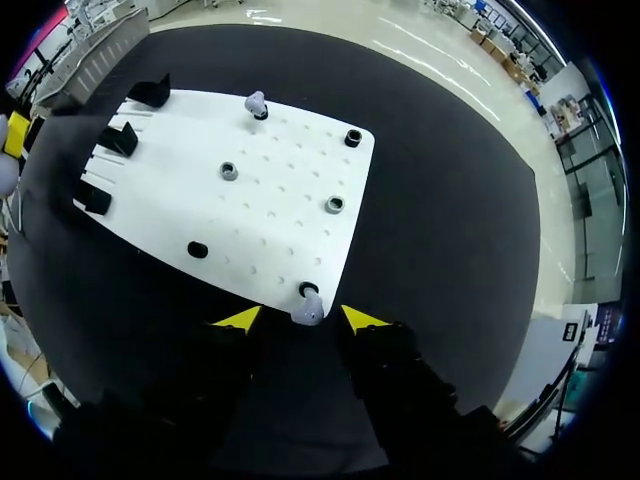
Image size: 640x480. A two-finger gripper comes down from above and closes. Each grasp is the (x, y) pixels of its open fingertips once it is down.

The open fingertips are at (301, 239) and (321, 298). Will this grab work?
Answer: No

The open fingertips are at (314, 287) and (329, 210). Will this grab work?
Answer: No

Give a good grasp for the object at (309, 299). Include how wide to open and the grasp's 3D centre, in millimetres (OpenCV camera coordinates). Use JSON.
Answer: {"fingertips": [[297, 272], [315, 329]], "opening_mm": 41, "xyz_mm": [-1, 45, 134]}

